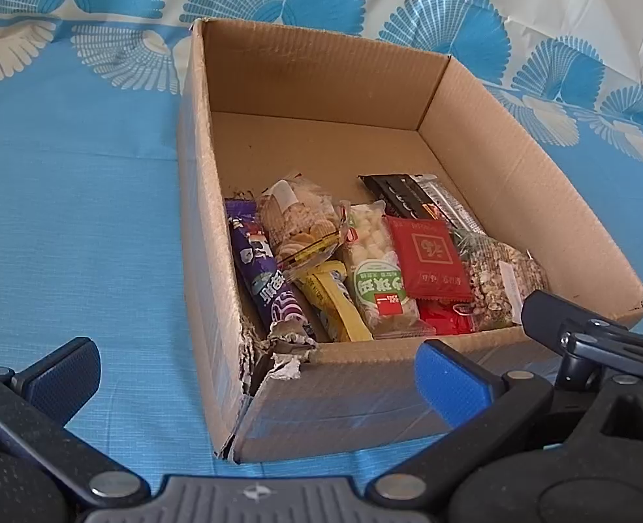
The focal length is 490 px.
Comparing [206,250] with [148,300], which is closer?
[206,250]

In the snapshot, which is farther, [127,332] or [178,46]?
[178,46]

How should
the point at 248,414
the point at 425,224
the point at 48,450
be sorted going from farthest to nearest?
1. the point at 425,224
2. the point at 248,414
3. the point at 48,450

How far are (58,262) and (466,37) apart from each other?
28.13 inches

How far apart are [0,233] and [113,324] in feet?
0.428

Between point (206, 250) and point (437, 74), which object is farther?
point (437, 74)

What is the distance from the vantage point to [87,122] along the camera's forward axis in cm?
44.6

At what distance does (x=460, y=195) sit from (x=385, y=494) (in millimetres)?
455

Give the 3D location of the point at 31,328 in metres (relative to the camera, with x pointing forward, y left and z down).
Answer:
(0.288, 0.196, 0.049)

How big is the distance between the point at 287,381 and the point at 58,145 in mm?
364

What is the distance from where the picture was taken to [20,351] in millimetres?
274

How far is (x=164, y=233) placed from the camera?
0.385m

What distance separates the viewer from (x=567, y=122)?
80.4 centimetres

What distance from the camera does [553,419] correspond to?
9.1 cm

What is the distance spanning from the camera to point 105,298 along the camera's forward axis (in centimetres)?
32.6

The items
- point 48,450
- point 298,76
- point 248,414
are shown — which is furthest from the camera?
point 298,76

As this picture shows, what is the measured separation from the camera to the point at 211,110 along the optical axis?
18.45 inches

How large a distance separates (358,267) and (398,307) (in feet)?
0.135

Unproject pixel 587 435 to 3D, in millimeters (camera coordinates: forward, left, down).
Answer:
(72, -47, 31)

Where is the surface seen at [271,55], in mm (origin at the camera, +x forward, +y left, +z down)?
(436, 45, -197)

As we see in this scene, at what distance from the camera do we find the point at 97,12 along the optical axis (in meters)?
0.530

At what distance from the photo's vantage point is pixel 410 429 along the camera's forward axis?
280mm

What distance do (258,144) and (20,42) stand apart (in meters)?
0.359
